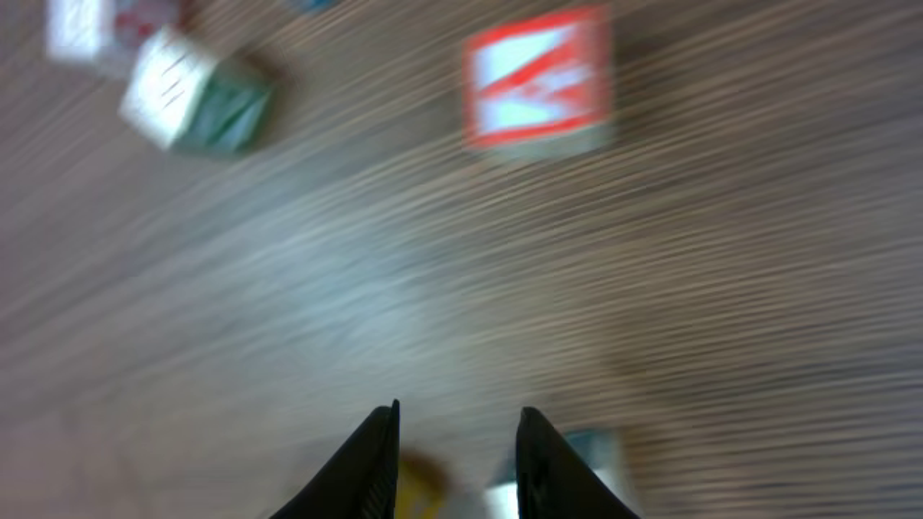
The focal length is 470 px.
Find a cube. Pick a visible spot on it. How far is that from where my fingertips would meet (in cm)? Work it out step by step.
Where the fingertips would meet: pixel (456, 429), depth ~ 9.5 cm
Cube: pixel (196, 95), depth ~ 16.0 cm
Ahead = object depth - fingertip depth = 16.0 - 9.5 = 6.5 cm
Right of the fingertips ~ -9.0 cm
Down from the fingertips ~ -9.1 cm
Distance = sqrt(ahead**2 + right**2 + down**2) = sqrt(6.5**2 + (-9.0)**2 + (-9.1)**2) = 14.4 cm
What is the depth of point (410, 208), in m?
0.165
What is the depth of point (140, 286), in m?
0.218
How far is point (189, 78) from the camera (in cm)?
16.0
